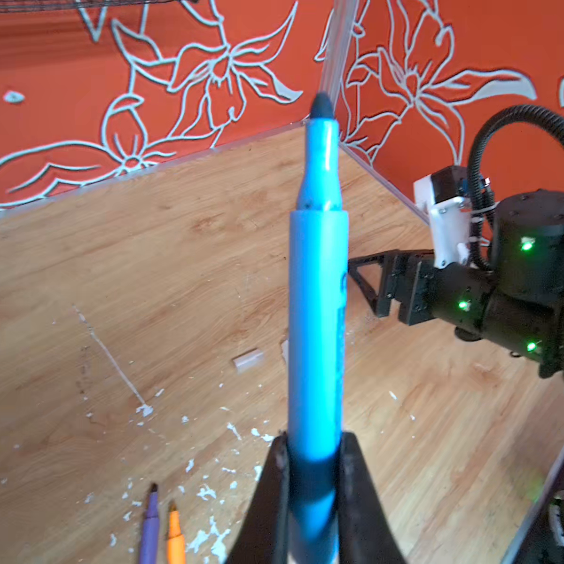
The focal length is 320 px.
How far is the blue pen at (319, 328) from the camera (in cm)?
7.6
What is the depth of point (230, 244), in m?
0.509
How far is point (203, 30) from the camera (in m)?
0.514
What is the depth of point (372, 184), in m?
0.657
